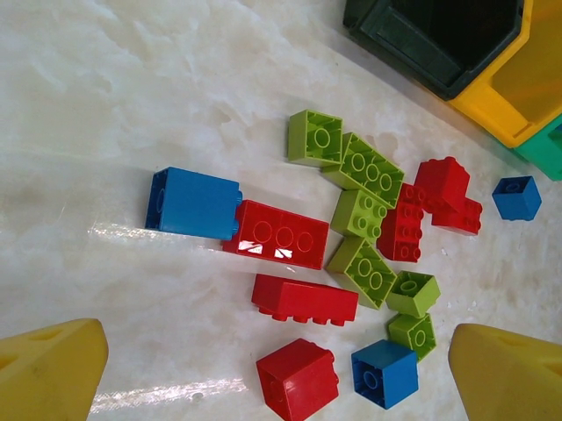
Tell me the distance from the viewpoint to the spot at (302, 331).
approx. 24.7 centimetres
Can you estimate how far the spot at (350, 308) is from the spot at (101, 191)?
approx. 16.7 centimetres
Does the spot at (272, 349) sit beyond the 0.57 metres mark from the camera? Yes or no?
no
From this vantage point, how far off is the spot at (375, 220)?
approx. 26.0 centimetres
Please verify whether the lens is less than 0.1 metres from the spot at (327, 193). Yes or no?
no
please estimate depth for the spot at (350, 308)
approx. 22.9 centimetres
